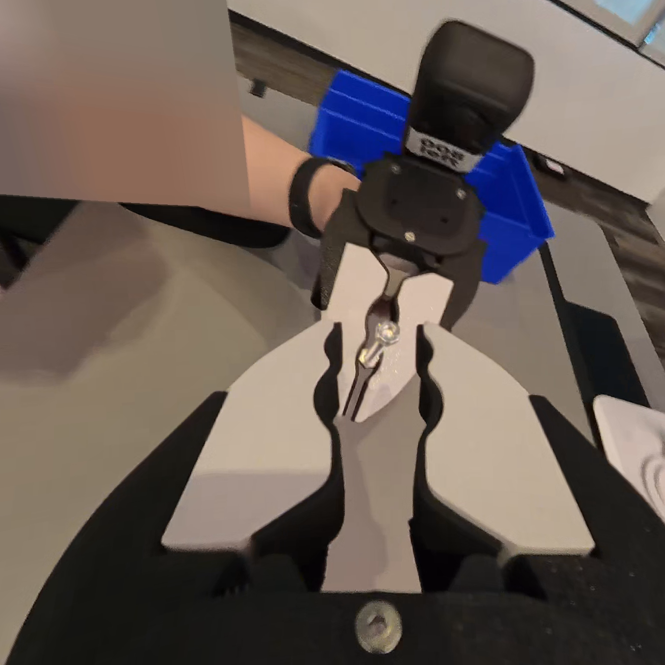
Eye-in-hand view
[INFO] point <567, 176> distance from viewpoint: 2669 mm
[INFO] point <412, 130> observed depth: 194 mm
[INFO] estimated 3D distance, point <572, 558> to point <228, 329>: 348 mm
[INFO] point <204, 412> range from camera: 90 mm
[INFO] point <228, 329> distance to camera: 375 mm
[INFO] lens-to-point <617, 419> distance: 426 mm
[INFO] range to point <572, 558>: 54 mm
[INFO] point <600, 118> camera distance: 2516 mm
